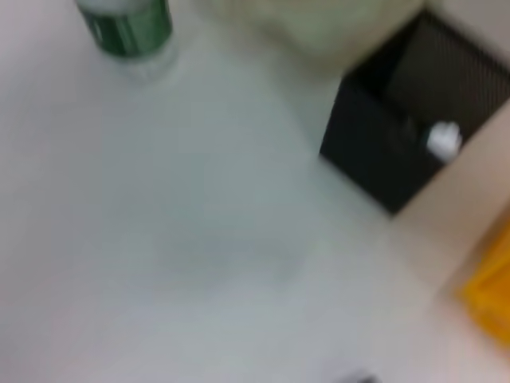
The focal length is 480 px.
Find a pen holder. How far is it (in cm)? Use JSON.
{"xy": [398, 136], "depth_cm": 26.0}
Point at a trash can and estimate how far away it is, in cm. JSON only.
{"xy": [374, 144], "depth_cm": 28.1}
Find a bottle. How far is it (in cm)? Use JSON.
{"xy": [127, 28], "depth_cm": 31.1}
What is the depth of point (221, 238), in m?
0.34
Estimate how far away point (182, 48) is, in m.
0.40
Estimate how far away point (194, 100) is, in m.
0.38
